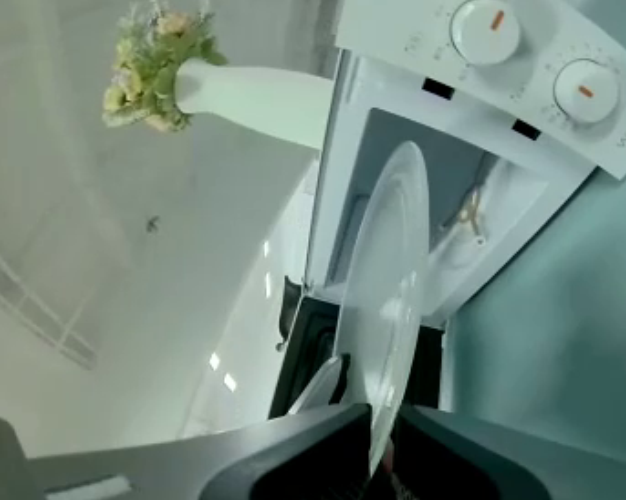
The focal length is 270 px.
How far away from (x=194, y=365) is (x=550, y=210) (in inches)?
140.84

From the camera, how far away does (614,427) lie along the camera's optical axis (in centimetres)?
8.8

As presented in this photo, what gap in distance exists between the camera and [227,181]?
13.304 feet

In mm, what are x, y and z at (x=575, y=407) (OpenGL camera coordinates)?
(194, -122, -127)

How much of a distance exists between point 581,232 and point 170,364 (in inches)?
143.01

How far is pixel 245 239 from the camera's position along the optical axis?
12.935 ft

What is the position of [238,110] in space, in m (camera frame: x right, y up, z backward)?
(-0.107, 0.187, -0.365)

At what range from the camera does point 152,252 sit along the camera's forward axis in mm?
3304

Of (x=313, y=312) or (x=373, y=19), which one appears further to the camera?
(x=313, y=312)

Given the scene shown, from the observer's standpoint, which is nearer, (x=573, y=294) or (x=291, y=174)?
(x=573, y=294)

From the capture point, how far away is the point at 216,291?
351.3 centimetres

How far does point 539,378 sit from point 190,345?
3.549 m

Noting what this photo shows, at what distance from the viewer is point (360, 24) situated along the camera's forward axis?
0.143 meters

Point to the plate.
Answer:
[387, 281]

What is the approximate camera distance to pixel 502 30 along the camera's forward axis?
10.9cm

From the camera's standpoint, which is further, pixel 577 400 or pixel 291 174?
pixel 291 174

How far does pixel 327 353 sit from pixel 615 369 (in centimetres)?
33.9

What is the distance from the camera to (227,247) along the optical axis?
3773 mm
